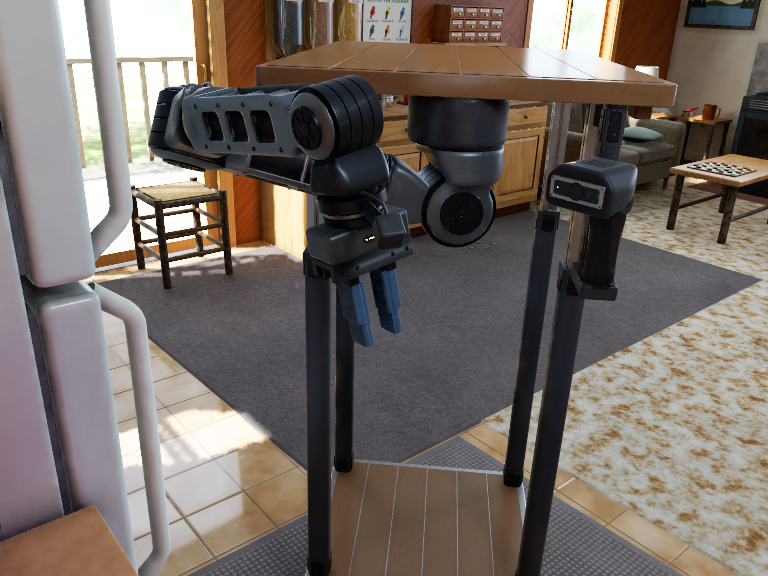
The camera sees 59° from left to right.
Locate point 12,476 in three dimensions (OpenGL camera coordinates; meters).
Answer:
(-0.392, -0.199, -0.714)

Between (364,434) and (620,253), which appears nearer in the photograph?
(364,434)

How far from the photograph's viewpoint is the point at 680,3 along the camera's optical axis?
6.712 m

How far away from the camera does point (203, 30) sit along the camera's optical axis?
3.789 meters

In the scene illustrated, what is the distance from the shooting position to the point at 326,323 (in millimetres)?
1399

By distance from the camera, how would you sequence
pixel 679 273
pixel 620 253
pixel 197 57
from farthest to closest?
pixel 620 253 → pixel 679 273 → pixel 197 57

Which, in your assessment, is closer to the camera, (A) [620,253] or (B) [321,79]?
(B) [321,79]

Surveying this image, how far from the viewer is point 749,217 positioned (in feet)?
17.506

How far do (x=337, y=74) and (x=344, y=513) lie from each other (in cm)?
132.0

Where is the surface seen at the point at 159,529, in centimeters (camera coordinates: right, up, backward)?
(-29.8, -32.1, -89.8)

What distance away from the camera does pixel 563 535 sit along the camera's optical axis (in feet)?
6.650

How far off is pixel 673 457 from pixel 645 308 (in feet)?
4.452

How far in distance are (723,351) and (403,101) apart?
7.748 ft

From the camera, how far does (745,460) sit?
7.881 feet

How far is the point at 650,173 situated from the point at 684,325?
8.718 feet

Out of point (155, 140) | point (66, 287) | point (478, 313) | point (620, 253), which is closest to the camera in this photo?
point (66, 287)

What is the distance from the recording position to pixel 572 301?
1.326m

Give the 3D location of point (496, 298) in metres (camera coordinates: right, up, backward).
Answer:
(0.611, -0.057, -3.669)

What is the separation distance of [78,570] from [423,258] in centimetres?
360.1

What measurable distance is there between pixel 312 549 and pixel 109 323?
202.3 centimetres

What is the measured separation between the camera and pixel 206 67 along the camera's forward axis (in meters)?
3.868

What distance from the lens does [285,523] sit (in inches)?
80.27

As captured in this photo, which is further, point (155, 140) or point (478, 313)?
point (478, 313)
